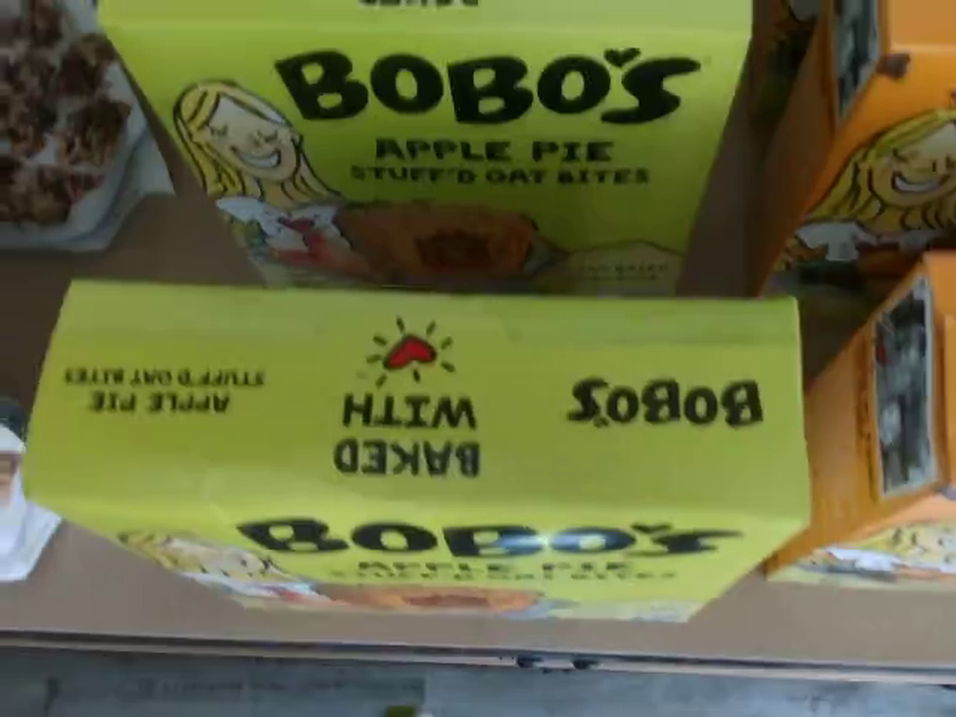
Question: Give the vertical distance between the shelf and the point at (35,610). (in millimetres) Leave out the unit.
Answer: 0

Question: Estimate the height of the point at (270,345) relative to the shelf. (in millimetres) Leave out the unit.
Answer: 153

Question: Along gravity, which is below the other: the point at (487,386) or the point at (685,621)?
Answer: point at (685,621)

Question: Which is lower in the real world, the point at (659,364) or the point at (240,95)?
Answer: point at (240,95)

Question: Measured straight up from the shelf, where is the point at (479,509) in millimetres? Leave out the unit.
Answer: 149

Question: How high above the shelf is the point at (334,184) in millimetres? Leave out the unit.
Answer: 87

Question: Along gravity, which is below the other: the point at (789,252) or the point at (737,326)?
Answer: point at (789,252)

